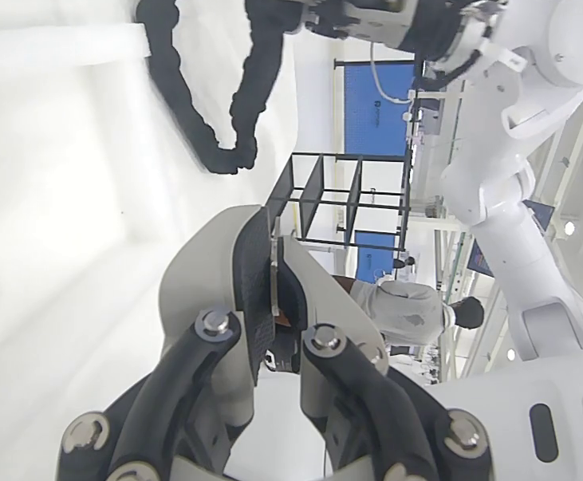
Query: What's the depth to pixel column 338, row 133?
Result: Maybe 422.9 centimetres.
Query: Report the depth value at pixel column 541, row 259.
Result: The depth is 52.9 centimetres.
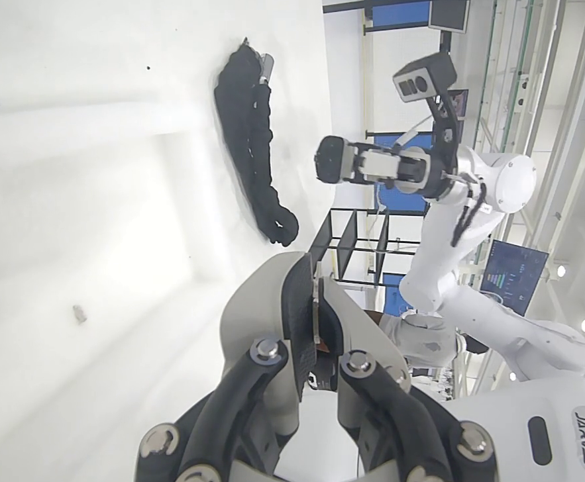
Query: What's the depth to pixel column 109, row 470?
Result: Maybe 21.2 centimetres.
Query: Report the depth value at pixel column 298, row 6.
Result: The depth is 51.9 centimetres.
